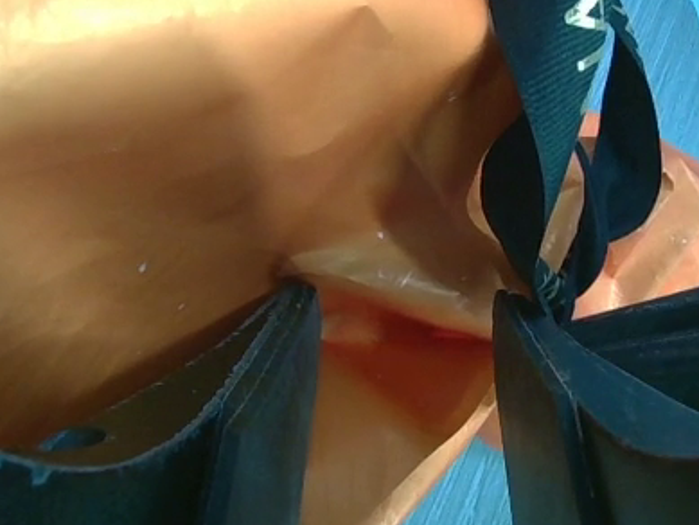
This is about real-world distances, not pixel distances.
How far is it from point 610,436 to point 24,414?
0.272 feet

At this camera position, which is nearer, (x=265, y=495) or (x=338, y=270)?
(x=265, y=495)

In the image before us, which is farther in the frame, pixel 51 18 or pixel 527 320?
pixel 527 320

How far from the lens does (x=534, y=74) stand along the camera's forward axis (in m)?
0.116

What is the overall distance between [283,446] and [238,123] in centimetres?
4.9

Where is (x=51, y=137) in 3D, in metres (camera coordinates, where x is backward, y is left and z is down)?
(-0.093, 0.038, -0.016)

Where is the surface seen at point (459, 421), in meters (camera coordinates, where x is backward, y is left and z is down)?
(-0.151, -0.024, 0.034)

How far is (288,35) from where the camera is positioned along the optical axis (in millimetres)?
103

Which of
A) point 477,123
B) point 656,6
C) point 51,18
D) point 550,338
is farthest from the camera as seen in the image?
point 656,6

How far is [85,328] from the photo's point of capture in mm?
109

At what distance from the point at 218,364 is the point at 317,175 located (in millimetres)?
37

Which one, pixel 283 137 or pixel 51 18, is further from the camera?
pixel 283 137

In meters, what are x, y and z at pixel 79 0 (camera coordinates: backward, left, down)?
(-0.088, 0.033, -0.032)

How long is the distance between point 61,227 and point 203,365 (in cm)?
2.7

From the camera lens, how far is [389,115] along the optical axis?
120mm

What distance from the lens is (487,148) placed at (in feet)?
0.429

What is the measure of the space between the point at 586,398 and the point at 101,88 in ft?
0.237

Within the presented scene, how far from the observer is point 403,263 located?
139mm

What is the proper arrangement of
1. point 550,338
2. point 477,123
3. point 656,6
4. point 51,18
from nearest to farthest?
point 51,18 → point 550,338 → point 477,123 → point 656,6

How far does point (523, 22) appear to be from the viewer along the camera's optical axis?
116mm

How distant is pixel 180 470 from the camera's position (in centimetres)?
6.4

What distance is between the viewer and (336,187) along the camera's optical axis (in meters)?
0.125

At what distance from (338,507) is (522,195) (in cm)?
6.9
